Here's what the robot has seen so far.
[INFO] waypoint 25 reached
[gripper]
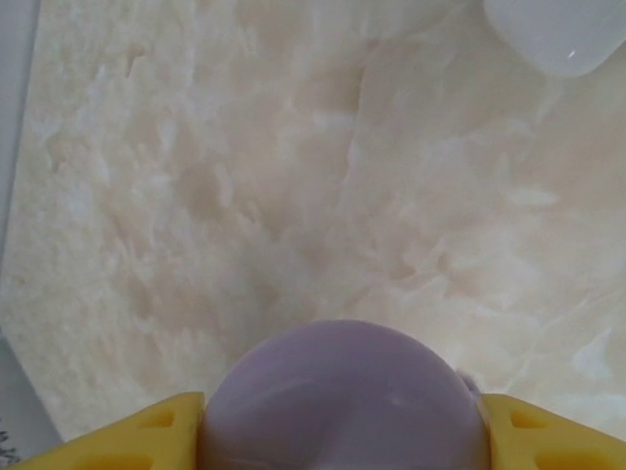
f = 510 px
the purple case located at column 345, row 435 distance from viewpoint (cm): 7.3
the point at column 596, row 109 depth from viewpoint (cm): 15.9
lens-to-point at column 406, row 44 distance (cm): 19.8
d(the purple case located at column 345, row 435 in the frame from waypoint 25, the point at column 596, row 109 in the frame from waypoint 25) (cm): 14.2
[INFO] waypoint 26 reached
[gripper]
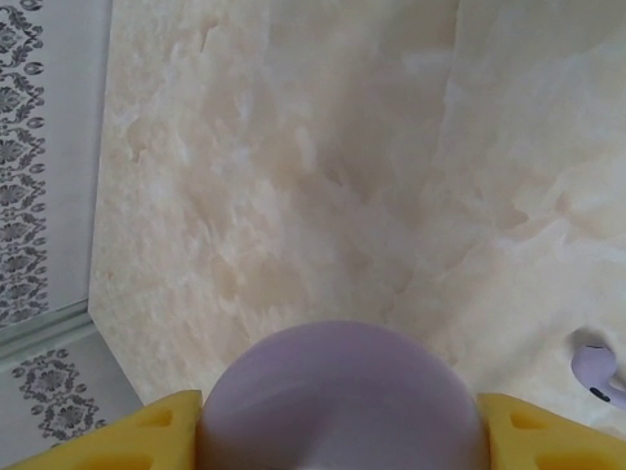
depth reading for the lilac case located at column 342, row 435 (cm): 7.4
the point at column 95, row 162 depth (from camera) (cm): 55.0
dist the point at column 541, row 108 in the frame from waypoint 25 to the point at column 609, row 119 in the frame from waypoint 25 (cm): 2.2
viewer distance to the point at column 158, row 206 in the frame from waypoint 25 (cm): 35.0
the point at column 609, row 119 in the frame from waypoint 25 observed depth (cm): 15.8
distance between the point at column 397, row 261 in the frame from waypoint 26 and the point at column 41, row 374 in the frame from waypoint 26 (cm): 63.9
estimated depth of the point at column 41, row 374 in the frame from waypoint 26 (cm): 71.2
